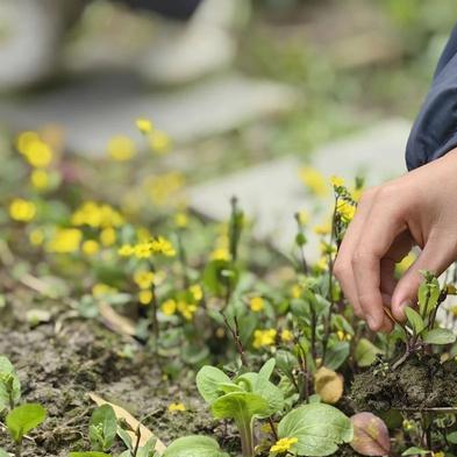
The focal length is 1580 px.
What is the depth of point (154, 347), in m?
1.032
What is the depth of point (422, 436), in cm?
87.6
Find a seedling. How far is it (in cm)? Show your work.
Location: (425, 319)
Opposite edges: (395, 368), (436, 278)
Size in the image = √((436 − 395)² + (368 − 278)²) = 99 px
Real size ≈ 5.1 cm
Depth = focal length × real size / size in the image = 1580 × 5.1 / 99 = 81.4 cm
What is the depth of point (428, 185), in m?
0.856
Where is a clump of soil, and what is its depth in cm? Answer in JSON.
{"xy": [426, 385], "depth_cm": 83.1}
